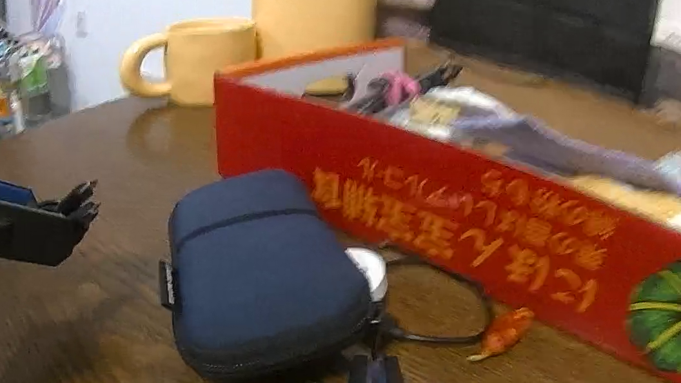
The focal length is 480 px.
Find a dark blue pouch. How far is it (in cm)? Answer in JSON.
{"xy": [261, 289], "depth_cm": 16.1}
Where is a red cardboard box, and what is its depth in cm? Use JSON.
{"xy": [680, 307], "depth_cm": 17.2}
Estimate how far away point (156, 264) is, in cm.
22.9
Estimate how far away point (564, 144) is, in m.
0.222
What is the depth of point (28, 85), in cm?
127.8
